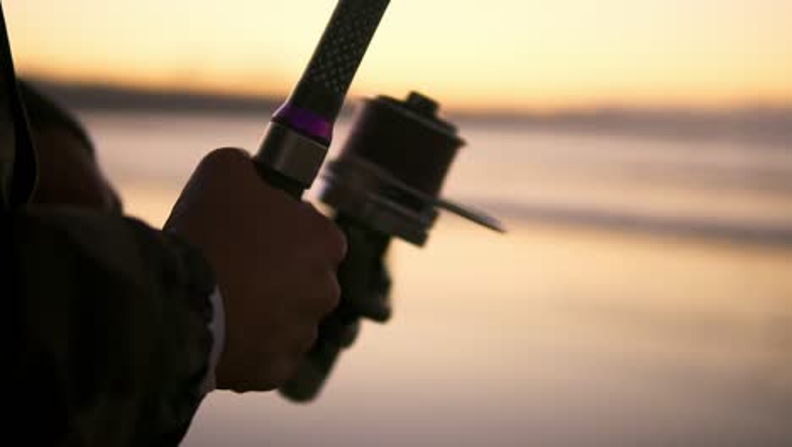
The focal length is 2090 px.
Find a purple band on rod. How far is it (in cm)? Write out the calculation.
Location: (305, 122)
Edge pixels: (278, 110), (332, 134)
Span in the image = √((332 − 278)² + (134 − 110)²) = 59 px
True span ≈ 2.7 cm
Depth = focal length × true span / span in the image = 2090 × 2.7 / 59 = 95.6 cm
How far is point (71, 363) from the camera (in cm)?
82.7
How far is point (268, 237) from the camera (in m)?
0.931
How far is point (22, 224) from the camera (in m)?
0.827
